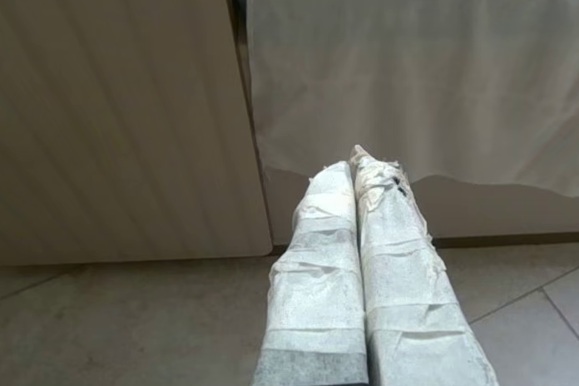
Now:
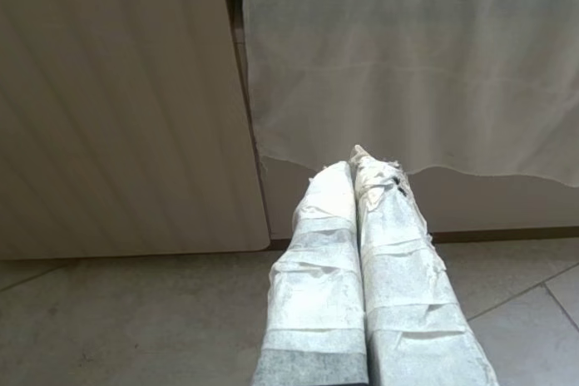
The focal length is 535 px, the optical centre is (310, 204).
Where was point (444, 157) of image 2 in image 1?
[442, 166]
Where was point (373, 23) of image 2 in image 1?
[373, 40]
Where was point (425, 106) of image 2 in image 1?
[424, 118]
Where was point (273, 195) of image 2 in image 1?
[275, 203]
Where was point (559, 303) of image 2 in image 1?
[556, 307]
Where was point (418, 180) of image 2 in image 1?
[417, 186]
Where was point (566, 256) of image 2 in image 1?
[563, 261]
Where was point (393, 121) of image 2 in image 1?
[392, 133]
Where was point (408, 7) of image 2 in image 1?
[407, 24]
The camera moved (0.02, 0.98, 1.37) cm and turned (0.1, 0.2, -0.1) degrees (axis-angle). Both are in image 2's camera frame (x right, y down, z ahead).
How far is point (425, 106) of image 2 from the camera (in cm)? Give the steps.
In image 1: (424, 118)
Lens distortion: small
With the camera's turn undone = (424, 118) rotated by (-0.1, -0.2, 0.1) degrees = (422, 119)
Shift in y = 119 - 106 = 13 px
Pixels from centre = 119 - 204 = -85 px
Depth = (focal length * move down - pixels from centre * move ahead) / shift = (535 * 0.98 - (-85) * 1.37) / 13 = (524.3 - (-116.45)) / 13 = 640.75 / 13 = 49.3 cm
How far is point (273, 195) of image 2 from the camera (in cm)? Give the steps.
In image 1: (275, 203)
Lens distortion: small
With the camera's turn undone = (275, 203) rotated by (-0.1, -0.2, 0.1) degrees = (273, 204)
Shift in y = 204 - 195 = 9 px, too small to triangulate
Estimated depth ~ 63.0 cm
